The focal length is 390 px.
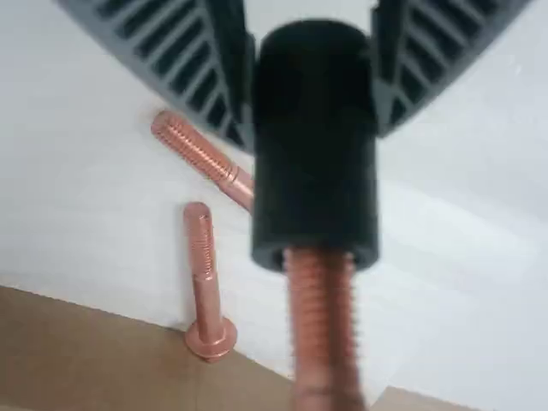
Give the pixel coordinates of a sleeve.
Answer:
[316, 145]

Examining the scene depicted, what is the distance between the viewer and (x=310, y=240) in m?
0.07
